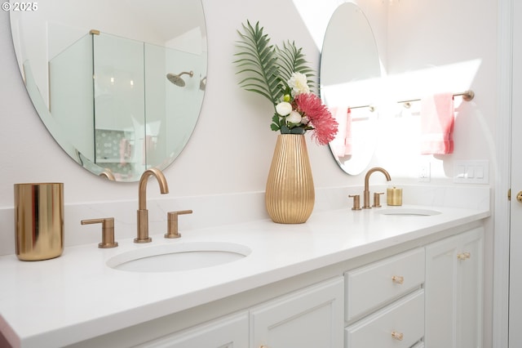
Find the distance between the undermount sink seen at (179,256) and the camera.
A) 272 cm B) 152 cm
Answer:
B)
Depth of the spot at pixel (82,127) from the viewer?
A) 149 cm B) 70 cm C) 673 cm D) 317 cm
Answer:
A)
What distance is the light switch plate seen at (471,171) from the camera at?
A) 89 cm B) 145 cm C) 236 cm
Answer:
C)
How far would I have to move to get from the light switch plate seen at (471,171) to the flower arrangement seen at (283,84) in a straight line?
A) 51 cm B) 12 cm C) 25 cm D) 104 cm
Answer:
D)
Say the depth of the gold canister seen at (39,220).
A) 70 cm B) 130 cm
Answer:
B)
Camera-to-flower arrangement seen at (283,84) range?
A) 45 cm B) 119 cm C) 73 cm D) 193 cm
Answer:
D)
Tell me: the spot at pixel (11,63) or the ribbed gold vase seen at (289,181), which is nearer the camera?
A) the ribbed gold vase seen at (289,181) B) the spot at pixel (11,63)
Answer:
B)
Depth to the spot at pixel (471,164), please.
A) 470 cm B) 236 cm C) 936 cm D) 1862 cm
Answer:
B)
